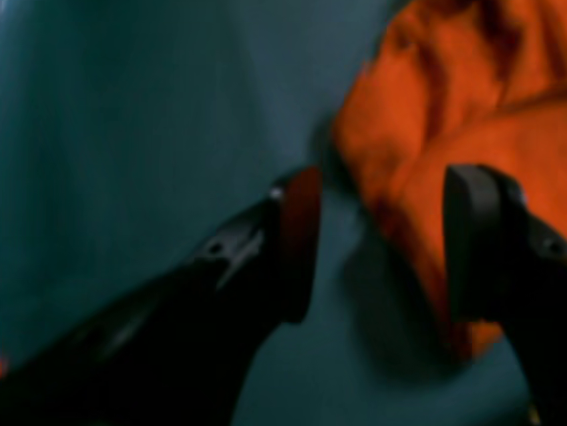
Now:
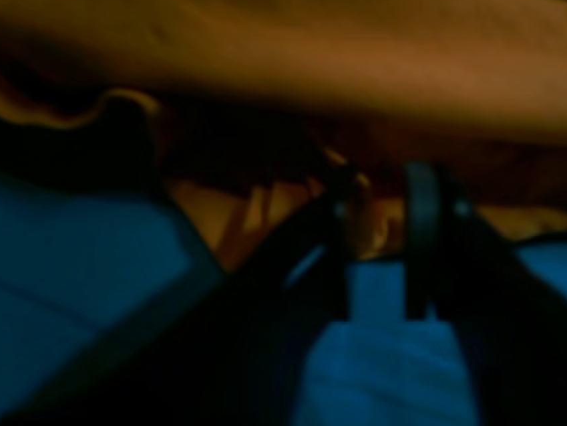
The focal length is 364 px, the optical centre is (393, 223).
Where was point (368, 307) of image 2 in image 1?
[289, 67]
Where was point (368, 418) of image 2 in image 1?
[284, 117]
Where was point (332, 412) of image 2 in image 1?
[265, 113]
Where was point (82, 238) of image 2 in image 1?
[157, 35]
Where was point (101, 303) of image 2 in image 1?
[159, 60]
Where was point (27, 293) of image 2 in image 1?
[125, 56]
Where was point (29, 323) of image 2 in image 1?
[123, 68]
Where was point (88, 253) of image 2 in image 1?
[158, 41]
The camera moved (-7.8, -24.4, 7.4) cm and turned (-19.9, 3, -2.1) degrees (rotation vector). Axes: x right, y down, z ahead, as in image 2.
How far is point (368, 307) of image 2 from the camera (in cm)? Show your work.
Same point in image 1: (289, 67)
Lens distortion: small
Without the rotation = (289, 67) rotated by (19.9, -3, 2.1) degrees = (247, -129)
Parallax in y = -129 − 307 = -436 px
Pixels from centre = -129 − 223 = -352 px
Depth = (focal length × move down − pixels from centre × move ahead) / parallax = (364 × (-24.4) − (-352) × 7.4) / (-436) = (-8881.6 − (-2604.8)) / (-436) = -6276.8 / (-436) = 14.4 cm
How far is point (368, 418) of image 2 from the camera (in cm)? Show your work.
Same point in image 1: (284, 117)
Lens distortion: small
Without the rotation = (284, 117) rotated by (19.9, -3, 2.1) degrees = (247, -52)
Parallax in y = -52 − 418 = -470 px
Pixels from centre = -52 − 223 = -275 px
Depth = (focal length × move down − pixels from centre × move ahead) / parallax = (364 × (-24.4) − (-275) × 7.4) / (-470) = (-8881.6 − (-2035)) / (-470) = -6846.6 / (-470) = 14.6 cm
